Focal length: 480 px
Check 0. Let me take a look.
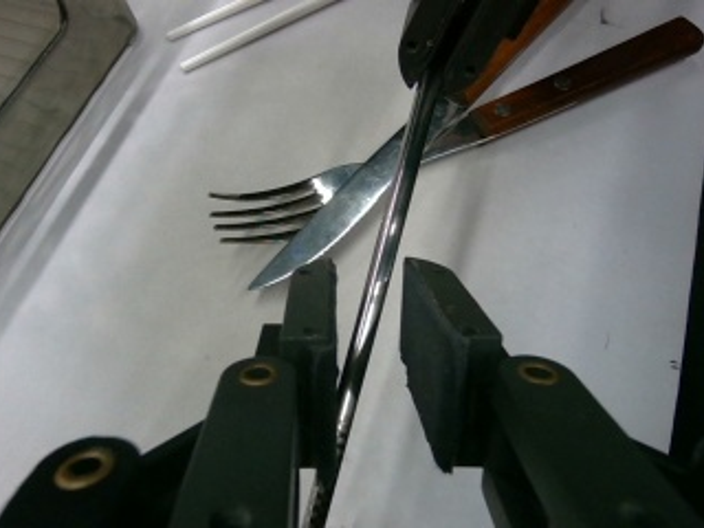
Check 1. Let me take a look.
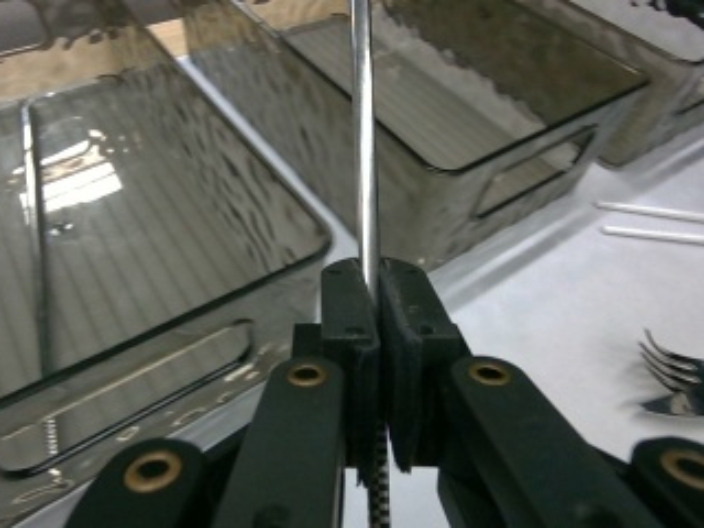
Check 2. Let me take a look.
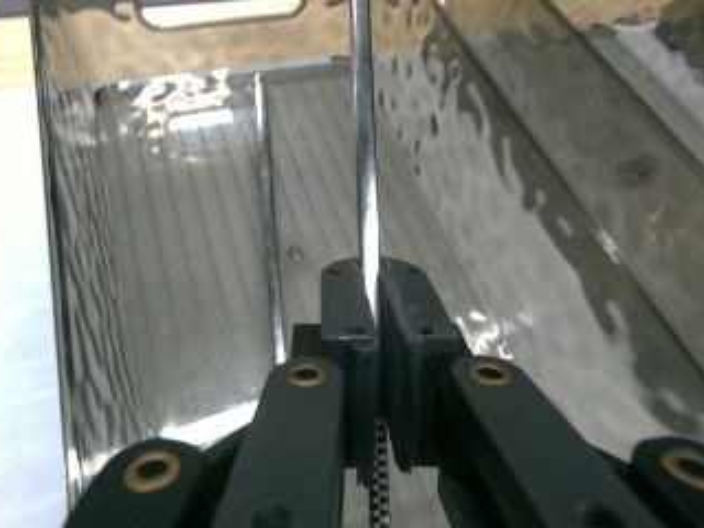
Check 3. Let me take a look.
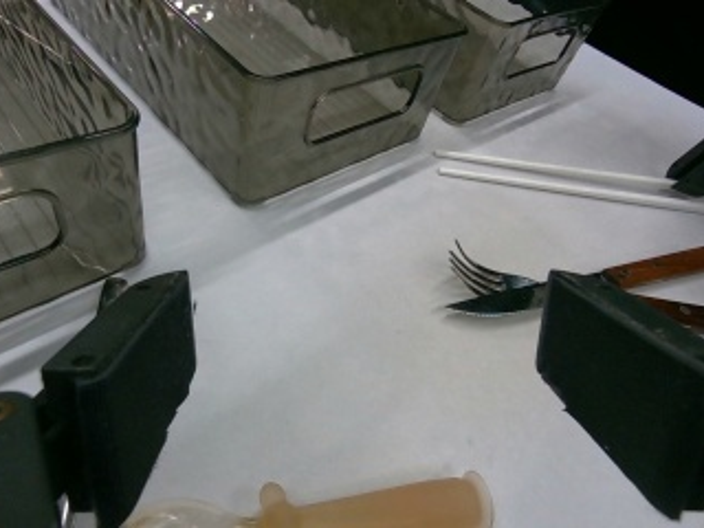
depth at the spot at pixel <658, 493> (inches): 2.9
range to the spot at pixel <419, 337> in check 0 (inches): 3.6
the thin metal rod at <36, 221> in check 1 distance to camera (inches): 9.5
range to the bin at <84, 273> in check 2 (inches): 5.4
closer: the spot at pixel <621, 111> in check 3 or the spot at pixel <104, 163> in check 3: spot at pixel <104, 163> in check 3
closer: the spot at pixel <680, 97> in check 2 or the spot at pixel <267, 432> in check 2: spot at pixel <267, 432> in check 2
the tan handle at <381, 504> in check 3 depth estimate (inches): 6.6
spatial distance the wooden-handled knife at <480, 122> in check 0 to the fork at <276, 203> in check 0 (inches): 3.2
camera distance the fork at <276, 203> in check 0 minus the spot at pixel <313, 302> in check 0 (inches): 3.6
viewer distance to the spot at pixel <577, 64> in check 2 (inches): 8.1
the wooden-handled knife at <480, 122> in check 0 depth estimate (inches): 7.1
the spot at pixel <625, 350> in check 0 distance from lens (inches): 6.1
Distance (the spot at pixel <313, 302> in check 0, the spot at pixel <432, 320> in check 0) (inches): 0.8
